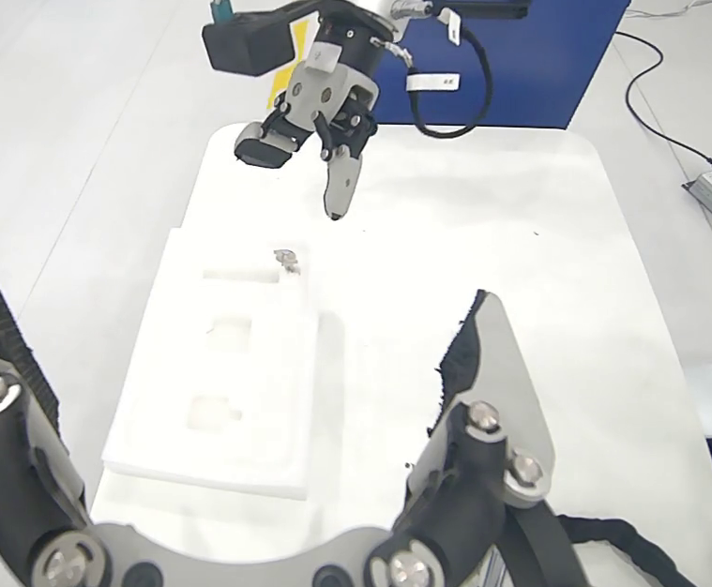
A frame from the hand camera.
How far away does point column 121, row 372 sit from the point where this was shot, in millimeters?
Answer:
1121mm
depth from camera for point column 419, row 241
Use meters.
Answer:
0.631m
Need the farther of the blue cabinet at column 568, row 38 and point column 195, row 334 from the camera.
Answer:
The blue cabinet at column 568, row 38
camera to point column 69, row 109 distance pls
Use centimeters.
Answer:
166.1cm
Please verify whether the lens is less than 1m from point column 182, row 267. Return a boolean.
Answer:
True
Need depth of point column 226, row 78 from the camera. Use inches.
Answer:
71.7in
